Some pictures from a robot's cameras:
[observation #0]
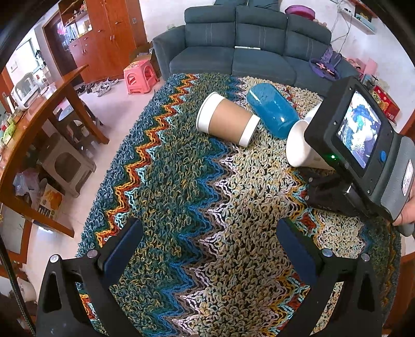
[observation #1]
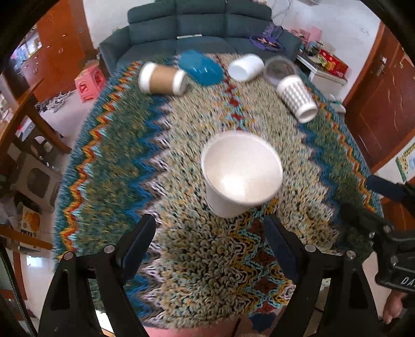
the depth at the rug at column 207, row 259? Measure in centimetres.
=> 16.4 centimeters.
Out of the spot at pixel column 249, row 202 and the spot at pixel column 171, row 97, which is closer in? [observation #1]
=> The spot at pixel column 249, row 202.
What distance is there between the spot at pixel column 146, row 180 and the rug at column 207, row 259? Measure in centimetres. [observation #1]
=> 13.1 centimeters.
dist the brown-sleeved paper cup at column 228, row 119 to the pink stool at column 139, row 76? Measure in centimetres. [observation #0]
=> 165.7 centimeters.
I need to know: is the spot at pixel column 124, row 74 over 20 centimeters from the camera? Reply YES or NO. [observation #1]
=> YES.
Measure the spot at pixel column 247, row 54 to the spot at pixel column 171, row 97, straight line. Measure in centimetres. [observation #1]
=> 134.0 centimeters.
